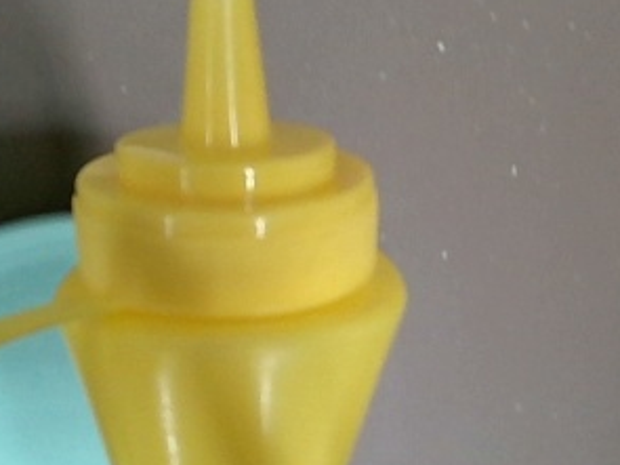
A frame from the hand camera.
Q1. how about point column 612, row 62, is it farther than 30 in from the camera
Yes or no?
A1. no

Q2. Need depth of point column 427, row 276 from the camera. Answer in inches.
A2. approx. 14.3 in

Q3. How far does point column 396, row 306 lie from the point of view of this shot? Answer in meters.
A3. approx. 0.114 m

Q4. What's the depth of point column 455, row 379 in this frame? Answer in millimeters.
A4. approx. 405 mm

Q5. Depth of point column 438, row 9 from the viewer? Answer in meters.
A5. approx. 0.299 m

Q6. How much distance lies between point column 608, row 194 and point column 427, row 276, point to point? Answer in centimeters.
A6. approx. 9.0 cm

